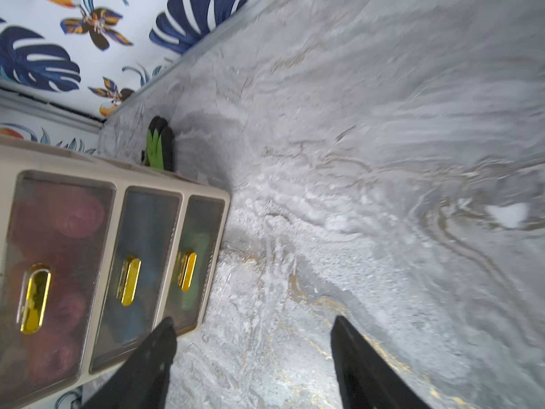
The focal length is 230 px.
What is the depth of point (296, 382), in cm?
26.0
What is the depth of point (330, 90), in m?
0.27
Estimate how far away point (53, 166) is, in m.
0.17
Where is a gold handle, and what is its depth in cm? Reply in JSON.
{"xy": [39, 271], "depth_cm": 17.5}
